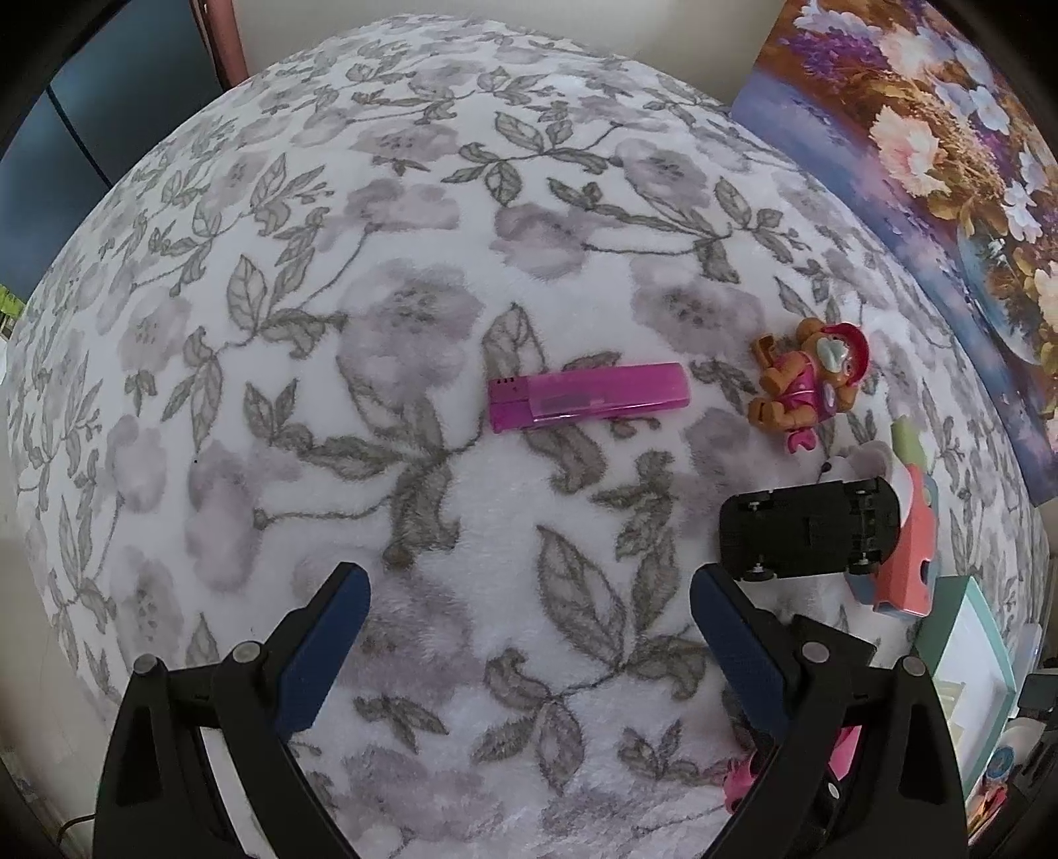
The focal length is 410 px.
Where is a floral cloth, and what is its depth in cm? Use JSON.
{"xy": [255, 359], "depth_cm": 15.3}
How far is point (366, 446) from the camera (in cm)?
14.8
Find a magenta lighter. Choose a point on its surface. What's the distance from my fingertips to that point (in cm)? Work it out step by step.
Where the fingertips would meet: pixel (526, 559), depth ≈ 13.1 cm
Magenta lighter: pixel (600, 392), depth ≈ 15.2 cm
Forward = object depth − fingertip depth = 15.2 − 13.1 = 2.1 cm
Right of the fingertips ≈ 2.8 cm
Down from the fingertips ≈ -5.8 cm
Straight-line distance = √(forward² + right² + down²) = √(2.1² + 2.8² + (-5.8)²) = 6.8 cm
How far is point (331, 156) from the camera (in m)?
0.189
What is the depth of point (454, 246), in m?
0.173
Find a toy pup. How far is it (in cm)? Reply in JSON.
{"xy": [810, 383], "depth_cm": 14.8}
